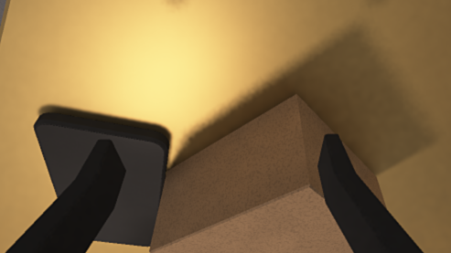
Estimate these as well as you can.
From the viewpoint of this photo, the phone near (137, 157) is 18.2 centimeters away.
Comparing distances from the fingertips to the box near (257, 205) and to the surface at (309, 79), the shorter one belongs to the box near (257, 205).
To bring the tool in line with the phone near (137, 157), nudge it left.
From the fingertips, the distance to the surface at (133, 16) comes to 6.8 centimeters.
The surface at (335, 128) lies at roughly 17.4 centimeters from the camera.
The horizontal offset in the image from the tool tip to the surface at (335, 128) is 5.8 centimeters right.
